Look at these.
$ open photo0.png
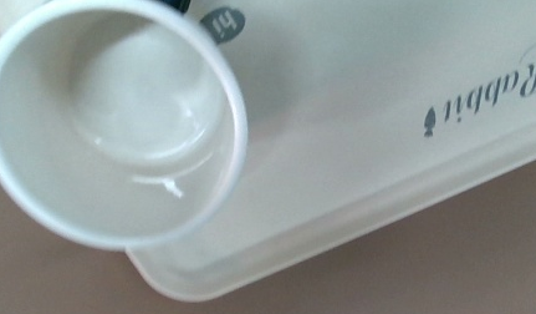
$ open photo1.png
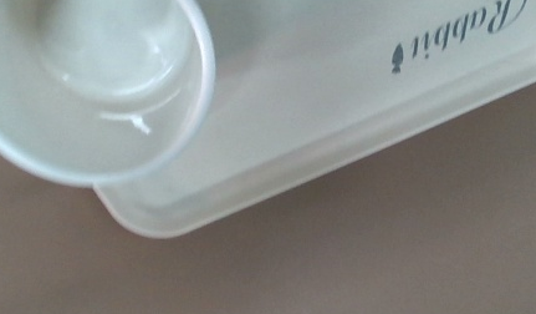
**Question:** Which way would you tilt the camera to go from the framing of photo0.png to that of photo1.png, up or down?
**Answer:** Down

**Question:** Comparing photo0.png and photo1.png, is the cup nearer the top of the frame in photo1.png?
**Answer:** Yes

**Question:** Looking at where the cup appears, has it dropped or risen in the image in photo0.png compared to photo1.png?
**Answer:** Dropped

